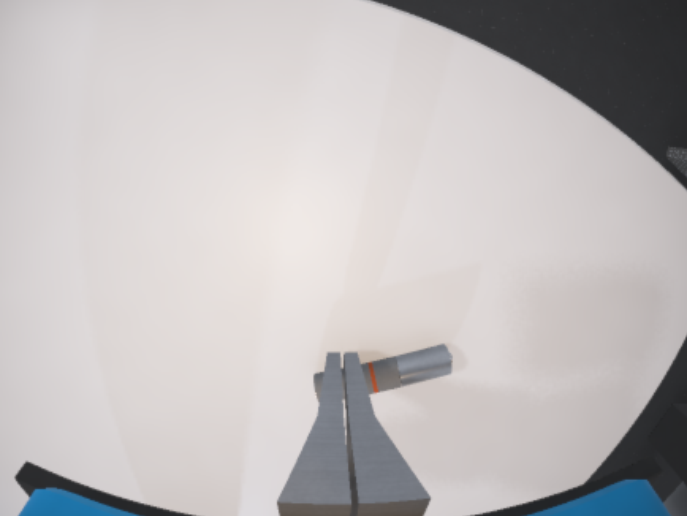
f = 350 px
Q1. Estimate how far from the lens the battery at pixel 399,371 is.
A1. 10.2 cm

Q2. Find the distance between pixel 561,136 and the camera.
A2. 9.2 cm

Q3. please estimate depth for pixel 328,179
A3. 9.3 cm

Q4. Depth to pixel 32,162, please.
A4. 8.3 cm

